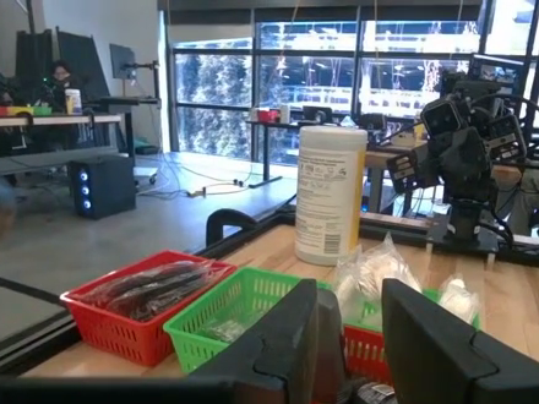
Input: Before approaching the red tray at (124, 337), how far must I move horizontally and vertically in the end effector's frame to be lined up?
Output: It's 7.6 inches to the left and 6.7 inches down in the gripper's frame.
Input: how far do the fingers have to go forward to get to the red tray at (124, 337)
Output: Close to 8.4 inches.
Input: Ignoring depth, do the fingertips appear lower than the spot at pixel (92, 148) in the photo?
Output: Yes.
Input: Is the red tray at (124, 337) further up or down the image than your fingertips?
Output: The red tray at (124, 337) is further down in the image.
